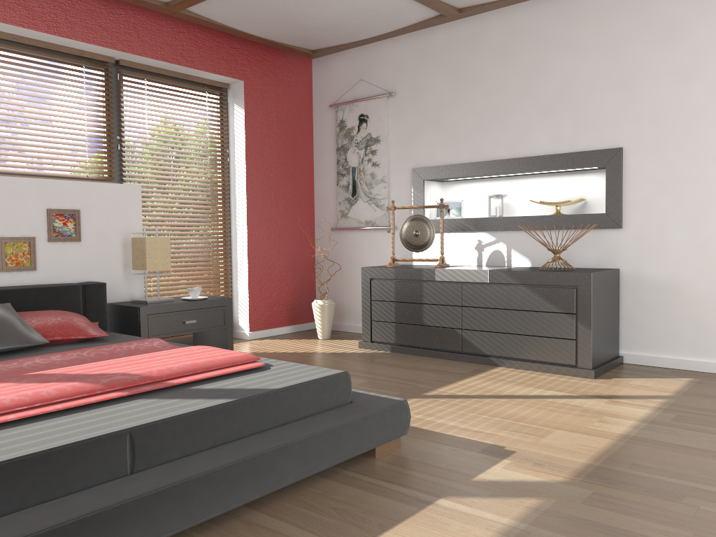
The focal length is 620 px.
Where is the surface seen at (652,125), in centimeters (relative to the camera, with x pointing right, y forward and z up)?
(181, 381, 88)

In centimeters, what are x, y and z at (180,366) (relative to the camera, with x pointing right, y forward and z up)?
(-65, 226, -36)

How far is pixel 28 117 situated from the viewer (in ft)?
12.8

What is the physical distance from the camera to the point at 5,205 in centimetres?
356

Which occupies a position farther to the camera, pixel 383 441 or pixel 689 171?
pixel 689 171

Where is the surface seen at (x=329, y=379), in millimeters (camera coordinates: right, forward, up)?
(-105, 2293, -410)

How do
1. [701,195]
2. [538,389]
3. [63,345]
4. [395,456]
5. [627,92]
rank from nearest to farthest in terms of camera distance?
[395,456]
[63,345]
[538,389]
[701,195]
[627,92]

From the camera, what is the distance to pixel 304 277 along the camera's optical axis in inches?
220

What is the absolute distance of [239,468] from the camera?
1.77 metres

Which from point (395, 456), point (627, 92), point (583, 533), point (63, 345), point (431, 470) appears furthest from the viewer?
point (627, 92)

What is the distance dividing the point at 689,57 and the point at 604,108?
54 centimetres

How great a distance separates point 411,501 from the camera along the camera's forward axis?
1.92 m

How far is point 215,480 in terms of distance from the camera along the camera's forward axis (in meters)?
1.71

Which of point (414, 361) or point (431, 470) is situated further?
point (414, 361)

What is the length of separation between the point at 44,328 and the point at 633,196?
136 inches

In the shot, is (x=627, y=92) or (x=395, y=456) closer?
(x=395, y=456)

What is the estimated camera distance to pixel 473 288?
13.2ft

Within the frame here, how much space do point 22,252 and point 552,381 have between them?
3.14m

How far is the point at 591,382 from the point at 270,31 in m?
3.25

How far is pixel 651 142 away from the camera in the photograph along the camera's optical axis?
12.5ft

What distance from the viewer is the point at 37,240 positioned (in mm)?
3696

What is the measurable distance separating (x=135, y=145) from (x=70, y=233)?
954 mm

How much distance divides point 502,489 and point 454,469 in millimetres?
216
